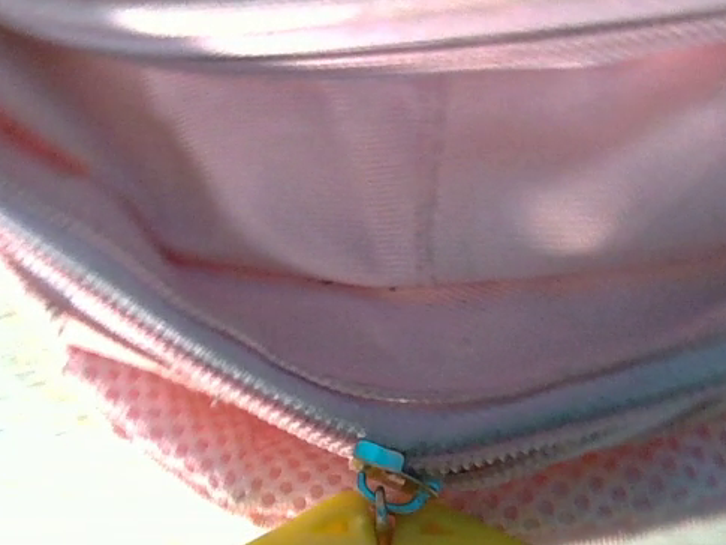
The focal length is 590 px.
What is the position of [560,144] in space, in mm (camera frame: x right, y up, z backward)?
(41, 27, -123)

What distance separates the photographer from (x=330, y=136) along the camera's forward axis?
0.429ft

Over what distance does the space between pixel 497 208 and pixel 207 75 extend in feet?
0.231

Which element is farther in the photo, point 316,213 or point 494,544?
point 316,213

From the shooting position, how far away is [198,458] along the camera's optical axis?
0.119 meters

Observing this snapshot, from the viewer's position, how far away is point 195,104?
0.135m

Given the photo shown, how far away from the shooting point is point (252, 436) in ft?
0.394

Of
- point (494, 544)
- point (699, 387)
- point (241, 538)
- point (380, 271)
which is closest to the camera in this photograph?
point (494, 544)

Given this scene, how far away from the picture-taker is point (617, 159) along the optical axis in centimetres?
12.1

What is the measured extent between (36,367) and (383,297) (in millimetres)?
108

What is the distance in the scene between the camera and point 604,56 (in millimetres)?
117

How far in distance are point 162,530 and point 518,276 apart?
118 mm

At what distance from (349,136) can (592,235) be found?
56 mm

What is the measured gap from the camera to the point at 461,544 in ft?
0.234

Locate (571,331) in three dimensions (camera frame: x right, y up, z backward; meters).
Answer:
(0.044, -0.013, -0.122)

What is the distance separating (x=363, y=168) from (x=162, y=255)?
0.169ft

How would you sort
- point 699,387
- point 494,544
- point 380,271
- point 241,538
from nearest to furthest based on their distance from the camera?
point 494,544 < point 699,387 < point 380,271 < point 241,538

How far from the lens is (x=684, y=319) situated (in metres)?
0.118

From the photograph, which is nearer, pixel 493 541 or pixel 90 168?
pixel 493 541

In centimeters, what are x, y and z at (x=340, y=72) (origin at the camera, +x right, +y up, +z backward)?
(-0.5, 4.2, -12.8)

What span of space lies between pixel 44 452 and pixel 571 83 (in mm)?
170

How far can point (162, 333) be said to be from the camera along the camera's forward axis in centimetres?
11.1

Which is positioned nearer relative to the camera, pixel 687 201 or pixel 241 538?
pixel 687 201
